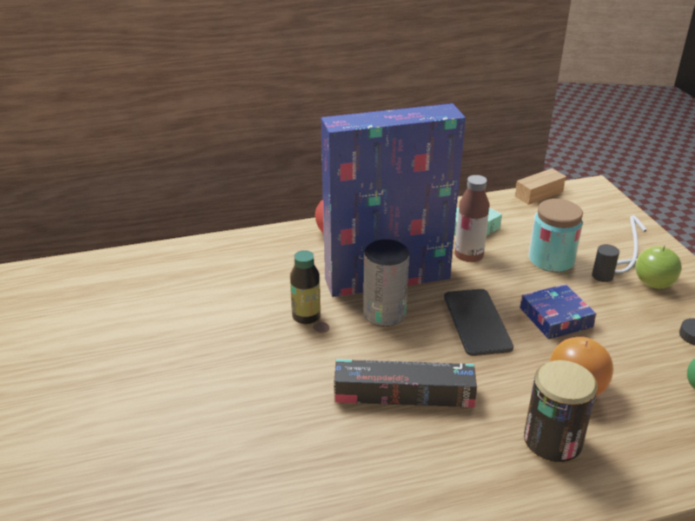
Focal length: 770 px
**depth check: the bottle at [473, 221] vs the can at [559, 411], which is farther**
The bottle.

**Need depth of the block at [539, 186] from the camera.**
146.3 cm.

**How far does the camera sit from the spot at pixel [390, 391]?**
102.5 cm.

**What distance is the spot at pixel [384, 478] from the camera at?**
93.9 cm.

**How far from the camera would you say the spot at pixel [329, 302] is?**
122.4 cm.

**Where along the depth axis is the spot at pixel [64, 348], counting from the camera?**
113.4 cm.

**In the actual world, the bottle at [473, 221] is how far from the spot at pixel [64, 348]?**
66.7 cm.

